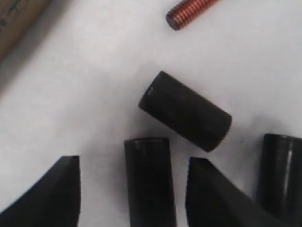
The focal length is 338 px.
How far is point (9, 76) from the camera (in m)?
0.134
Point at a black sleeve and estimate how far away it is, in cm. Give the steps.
Location: (150, 185)
Endpoints: (126, 188), (172, 184)
Apparent size = sqrt((172 - 126)**2 + (188 - 184)**2) = 46 px
True size ~ 1.7 cm
Depth = focal length * true size / apparent size = 338 * 1.7 / 46 = 12.5 cm
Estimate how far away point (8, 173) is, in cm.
13.0
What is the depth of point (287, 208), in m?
0.124
